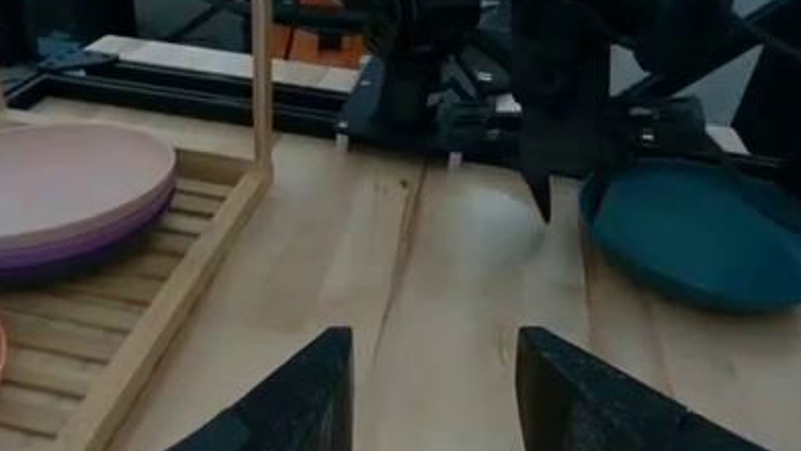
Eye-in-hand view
Question: quick check: the purple plate at (x=15, y=259) left or right of the tool tip
Answer: left

Question: How far does the purple plate at (x=15, y=259) lie from the point of view of this shot?
Answer: 392 millimeters

